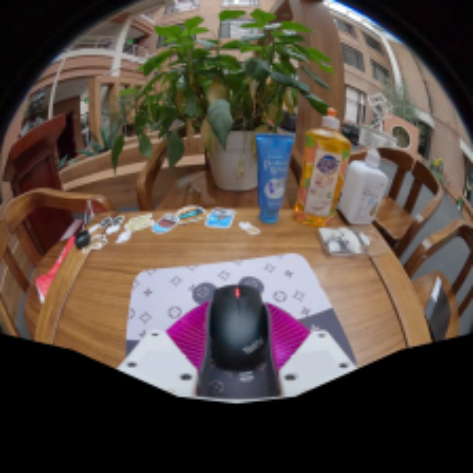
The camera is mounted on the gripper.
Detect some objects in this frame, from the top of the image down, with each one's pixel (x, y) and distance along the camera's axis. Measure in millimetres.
- blue plastic tube: [273, 150]; 261 mm
- orange soap bottle: [328, 150]; 244 mm
- wooden chair: [180, 186]; 871 mm
- white pump bottle: [364, 188]; 282 mm
- colorful sticker: [191, 214]; 364 mm
- colorful sticker: [220, 218]; 351 mm
- colorful sticker: [163, 224]; 335 mm
- black key fob: [83, 239]; 277 mm
- clear plastic packet: [334, 241]; 284 mm

